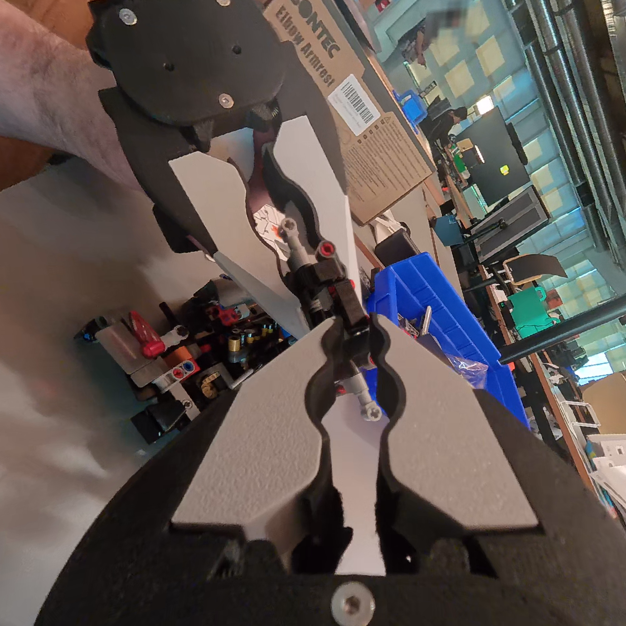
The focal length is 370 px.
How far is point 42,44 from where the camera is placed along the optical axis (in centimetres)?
22.7

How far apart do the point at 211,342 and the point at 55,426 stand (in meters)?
0.09

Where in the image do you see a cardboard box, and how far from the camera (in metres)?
(345,107), 0.499 metres

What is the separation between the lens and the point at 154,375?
0.19 metres

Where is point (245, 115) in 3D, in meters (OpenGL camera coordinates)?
(-0.029, 0.087, -0.185)

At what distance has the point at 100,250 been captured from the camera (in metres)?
0.24

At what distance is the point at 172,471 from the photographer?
0.07 meters

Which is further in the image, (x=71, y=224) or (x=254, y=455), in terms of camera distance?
(x=71, y=224)

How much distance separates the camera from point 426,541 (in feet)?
0.21

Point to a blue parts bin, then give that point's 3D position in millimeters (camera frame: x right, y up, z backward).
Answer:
(439, 309), at (192, 0, -529)

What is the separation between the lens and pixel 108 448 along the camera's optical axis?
0.610 ft

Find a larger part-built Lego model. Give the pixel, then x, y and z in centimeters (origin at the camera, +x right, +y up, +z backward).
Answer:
(185,356), at (-7.0, -2.7, -21.4)

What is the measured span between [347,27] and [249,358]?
404 millimetres

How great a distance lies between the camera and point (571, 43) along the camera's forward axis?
505.3 cm

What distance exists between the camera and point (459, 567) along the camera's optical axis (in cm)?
5.0

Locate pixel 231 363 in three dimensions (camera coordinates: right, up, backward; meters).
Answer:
(-0.051, -0.036, -0.244)

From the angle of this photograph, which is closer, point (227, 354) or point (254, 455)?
point (254, 455)

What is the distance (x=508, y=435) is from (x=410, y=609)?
0.04 m

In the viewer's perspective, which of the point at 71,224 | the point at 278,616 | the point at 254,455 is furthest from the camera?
the point at 71,224

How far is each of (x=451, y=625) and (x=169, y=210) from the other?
0.17 meters
